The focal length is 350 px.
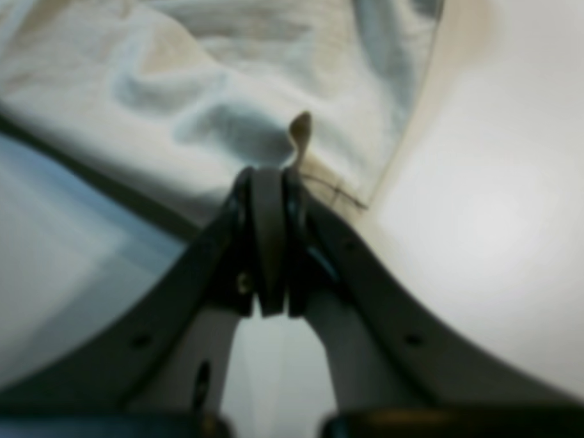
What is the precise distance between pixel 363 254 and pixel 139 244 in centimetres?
12.3

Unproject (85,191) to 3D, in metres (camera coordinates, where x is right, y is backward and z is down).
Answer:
(-0.101, -0.168, -0.013)

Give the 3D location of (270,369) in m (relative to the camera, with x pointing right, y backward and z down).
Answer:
(-0.010, -0.158, 0.068)

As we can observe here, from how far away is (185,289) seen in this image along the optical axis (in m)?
0.069

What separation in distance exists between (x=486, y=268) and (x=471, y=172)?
48 millimetres

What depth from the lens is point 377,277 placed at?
0.074m

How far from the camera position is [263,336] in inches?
6.31

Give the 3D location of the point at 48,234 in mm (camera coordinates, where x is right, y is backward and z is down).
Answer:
(-118, -165, 7)

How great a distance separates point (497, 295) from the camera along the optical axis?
0.557ft

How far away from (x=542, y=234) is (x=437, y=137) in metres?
0.070

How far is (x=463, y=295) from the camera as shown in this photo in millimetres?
169

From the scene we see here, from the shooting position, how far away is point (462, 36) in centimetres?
19.6

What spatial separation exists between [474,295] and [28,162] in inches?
8.96

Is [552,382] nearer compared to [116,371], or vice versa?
[116,371]

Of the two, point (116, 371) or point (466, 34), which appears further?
point (466, 34)

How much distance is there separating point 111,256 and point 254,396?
93 millimetres

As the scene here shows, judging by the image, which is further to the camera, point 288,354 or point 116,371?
point 288,354

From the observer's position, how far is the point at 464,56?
0.194 m

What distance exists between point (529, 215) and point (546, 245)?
0.016m

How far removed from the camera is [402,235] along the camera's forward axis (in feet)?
0.567

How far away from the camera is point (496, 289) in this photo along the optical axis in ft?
0.558
